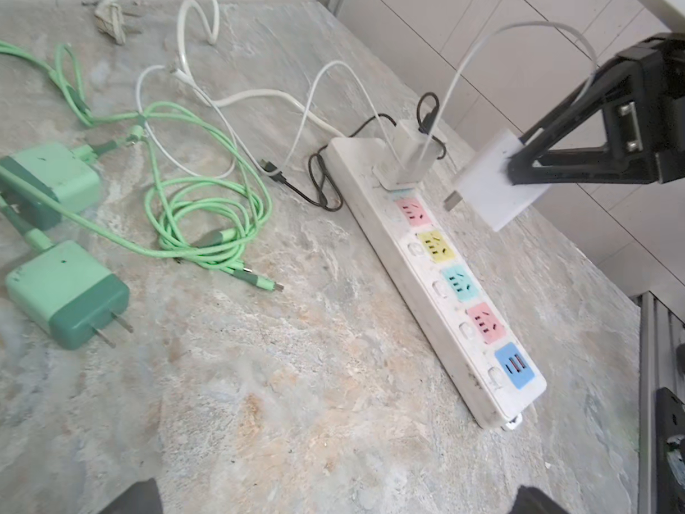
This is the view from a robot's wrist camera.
Q1. Distance check: which is farther from the gripper's fingertips, the mint-green charger @ x=66, y=294 or the plug @ x=496, y=189?
A1. The plug

Q2. Looking at the long white plastic power strip @ x=452, y=300, would the mint-green charger @ x=66, y=294 have to come closer to the camera or go farther from it to end up there?
A2. Farther

Q3. In the frame, are the gripper jaws left or right of the white adapter @ x=409, y=157?
A3. Left

Q4. If the robot picked up the long white plastic power strip @ x=452, y=300, would it need to carry it left or right to reach the mint-green charger @ x=66, y=294?
A4. Left

Q5. Up or down in the image: which way must the plug @ x=496, y=189 move to reach the long white plastic power strip @ x=452, y=300?
A5. Down

Q6. To be at the mint-green charger @ x=66, y=294, must the white adapter @ x=409, y=157 go farther from the camera or closer to it?
A6. Closer

Q7. If someone slid the white adapter @ x=409, y=157 over to the long white plastic power strip @ x=452, y=300, would it travel up or down in the frame?
A7. Down

